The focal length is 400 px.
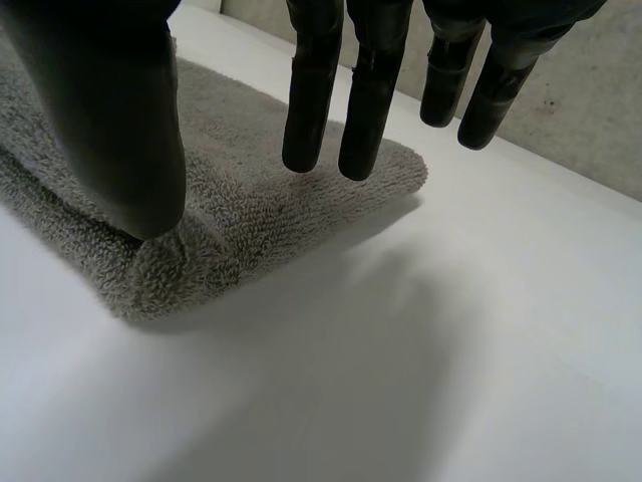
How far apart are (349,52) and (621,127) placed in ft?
1.596

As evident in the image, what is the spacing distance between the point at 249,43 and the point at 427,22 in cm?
31.7

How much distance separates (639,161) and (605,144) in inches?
1.94

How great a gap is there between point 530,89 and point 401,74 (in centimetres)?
22.6

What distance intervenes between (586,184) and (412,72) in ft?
1.155

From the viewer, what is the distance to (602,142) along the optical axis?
1.914ft

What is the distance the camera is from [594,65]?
56.6 cm

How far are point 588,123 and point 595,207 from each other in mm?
211

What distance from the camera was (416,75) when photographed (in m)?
0.726

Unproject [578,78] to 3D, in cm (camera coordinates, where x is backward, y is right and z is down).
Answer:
(-58.1, 38.7, -23.6)

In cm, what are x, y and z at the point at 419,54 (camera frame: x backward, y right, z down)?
(-71.3, 18.5, -33.1)

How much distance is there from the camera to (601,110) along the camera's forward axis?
0.575m

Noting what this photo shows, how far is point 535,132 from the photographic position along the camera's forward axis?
63.3 cm

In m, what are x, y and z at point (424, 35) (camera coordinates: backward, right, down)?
(-0.698, 0.191, -0.359)

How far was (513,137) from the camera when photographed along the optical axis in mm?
654

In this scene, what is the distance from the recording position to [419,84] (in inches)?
28.55

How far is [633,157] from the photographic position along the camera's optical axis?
0.567 metres

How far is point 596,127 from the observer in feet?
1.915
